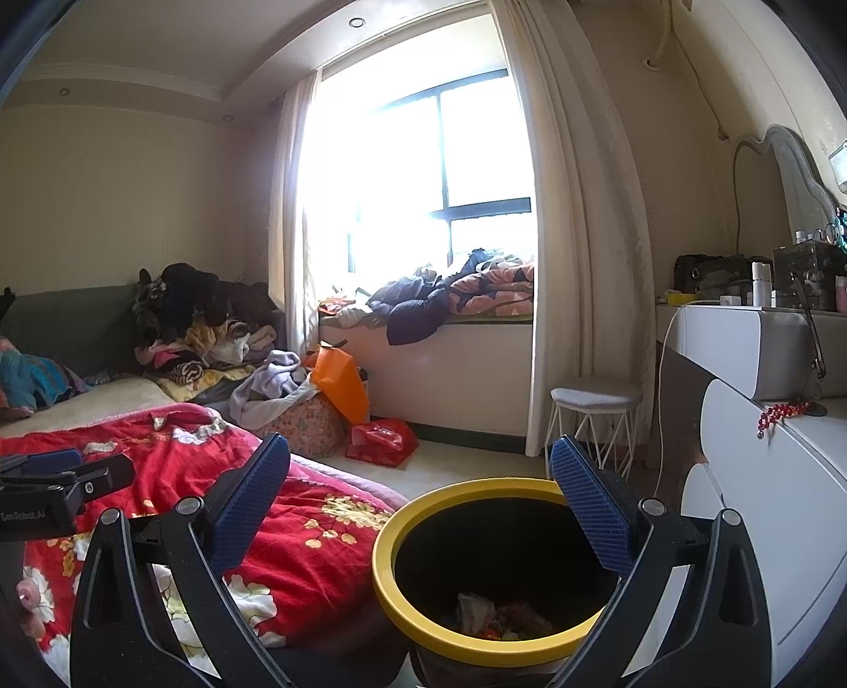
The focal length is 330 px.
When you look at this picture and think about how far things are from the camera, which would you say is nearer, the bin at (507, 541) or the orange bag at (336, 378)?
Closer: the bin
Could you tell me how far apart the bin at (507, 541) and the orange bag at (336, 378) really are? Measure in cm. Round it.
Roughly 139 centimeters.
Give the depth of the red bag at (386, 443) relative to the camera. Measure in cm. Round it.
That's 155 centimeters.
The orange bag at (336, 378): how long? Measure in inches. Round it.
It's 16 inches long.
